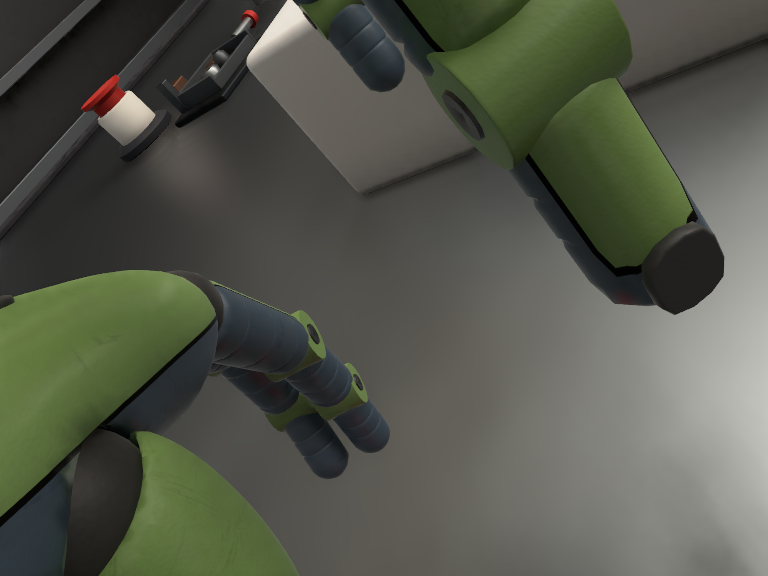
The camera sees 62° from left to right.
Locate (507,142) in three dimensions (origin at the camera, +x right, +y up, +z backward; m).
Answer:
(0.013, 0.015, -0.067)

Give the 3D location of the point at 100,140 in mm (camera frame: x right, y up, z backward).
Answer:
(-698, 363, -1583)

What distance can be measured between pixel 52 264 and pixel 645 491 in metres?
1.007

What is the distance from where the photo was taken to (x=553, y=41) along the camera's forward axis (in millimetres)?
65

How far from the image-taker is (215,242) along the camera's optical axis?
24.49 inches

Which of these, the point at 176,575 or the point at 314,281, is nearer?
the point at 176,575

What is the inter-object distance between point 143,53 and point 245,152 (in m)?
1.569

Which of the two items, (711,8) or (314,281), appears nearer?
(711,8)

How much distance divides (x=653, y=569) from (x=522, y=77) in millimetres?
185

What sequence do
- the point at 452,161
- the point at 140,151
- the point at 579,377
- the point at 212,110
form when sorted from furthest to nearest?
the point at 140,151 > the point at 212,110 > the point at 452,161 > the point at 579,377

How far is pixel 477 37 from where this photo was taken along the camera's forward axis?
0.065 meters

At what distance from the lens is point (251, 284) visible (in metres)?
0.510

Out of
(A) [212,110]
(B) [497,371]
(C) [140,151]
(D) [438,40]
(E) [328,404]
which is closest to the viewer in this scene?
(D) [438,40]

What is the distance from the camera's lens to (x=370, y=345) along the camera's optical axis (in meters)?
0.362

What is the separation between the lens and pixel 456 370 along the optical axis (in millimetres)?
307

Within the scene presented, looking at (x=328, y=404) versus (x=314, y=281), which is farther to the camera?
(x=314, y=281)

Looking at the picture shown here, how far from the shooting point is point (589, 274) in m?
0.082

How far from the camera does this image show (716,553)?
0.625 feet

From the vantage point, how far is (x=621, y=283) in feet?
0.256

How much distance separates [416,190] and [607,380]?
0.746 feet

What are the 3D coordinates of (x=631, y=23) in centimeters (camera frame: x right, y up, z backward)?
(12.7, 13.6, -33.0)

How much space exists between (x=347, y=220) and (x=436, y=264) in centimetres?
12.6

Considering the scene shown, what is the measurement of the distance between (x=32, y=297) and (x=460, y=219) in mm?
313
